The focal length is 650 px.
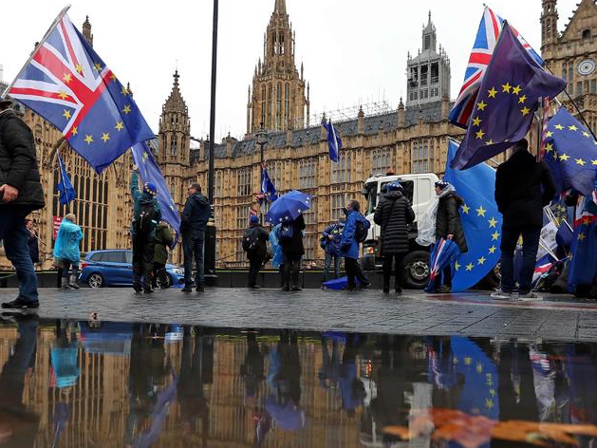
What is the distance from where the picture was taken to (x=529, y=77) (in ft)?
20.6

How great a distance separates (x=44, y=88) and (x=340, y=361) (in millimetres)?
5748

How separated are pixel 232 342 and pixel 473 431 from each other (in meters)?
2.01

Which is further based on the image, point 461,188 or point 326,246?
point 326,246

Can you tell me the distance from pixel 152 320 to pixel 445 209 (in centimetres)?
519

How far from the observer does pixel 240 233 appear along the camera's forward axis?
2008 inches

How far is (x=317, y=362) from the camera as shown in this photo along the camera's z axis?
2776mm

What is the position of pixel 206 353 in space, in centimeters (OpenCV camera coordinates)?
(-42, 60, 303)

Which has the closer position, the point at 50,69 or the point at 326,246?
the point at 50,69

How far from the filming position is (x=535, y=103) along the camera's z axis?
6.22 metres

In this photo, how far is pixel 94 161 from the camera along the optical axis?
24.6 feet

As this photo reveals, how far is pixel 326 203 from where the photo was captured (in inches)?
1816

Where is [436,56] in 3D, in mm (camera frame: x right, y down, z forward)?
(13871, -16871, 64454)

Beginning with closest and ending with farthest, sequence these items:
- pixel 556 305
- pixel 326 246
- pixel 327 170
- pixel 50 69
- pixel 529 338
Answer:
pixel 529 338, pixel 556 305, pixel 50 69, pixel 326 246, pixel 327 170

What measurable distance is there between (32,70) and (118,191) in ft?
144

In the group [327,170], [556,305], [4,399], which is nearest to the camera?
[4,399]

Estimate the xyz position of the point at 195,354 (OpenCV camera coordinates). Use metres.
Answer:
(-0.47, 0.60, 3.00)

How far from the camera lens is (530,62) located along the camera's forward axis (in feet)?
20.8

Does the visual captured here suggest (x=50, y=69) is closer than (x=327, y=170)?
Yes

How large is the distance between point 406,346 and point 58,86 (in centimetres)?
565

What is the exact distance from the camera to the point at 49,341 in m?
3.47

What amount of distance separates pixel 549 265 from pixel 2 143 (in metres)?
7.03

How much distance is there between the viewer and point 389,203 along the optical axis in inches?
350
